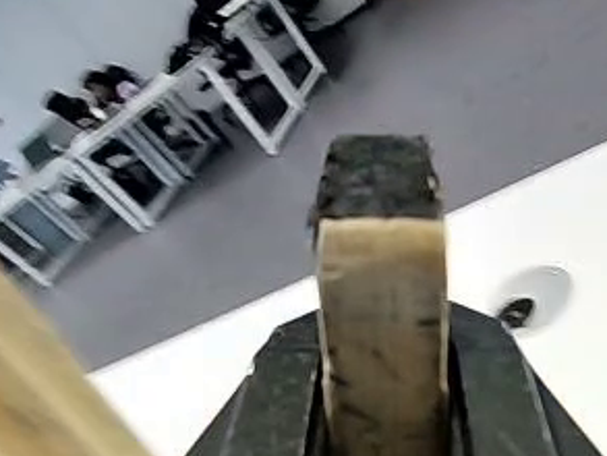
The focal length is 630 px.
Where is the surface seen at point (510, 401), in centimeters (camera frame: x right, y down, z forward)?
(2.2, 1.9, 6.4)

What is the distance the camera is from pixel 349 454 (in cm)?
6.8

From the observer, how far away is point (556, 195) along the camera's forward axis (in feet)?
1.378

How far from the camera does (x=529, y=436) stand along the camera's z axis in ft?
0.196

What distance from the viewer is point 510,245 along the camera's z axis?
412 millimetres

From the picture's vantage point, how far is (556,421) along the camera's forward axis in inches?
2.43

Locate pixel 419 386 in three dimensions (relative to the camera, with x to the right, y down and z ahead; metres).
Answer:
(0.012, 0.017, 0.064)

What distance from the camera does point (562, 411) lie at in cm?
6.3

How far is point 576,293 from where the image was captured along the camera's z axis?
33.9cm

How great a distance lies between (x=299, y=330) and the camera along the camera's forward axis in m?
0.083

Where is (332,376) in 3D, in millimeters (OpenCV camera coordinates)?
(3, 16, 65)

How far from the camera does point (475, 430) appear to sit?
0.200 ft
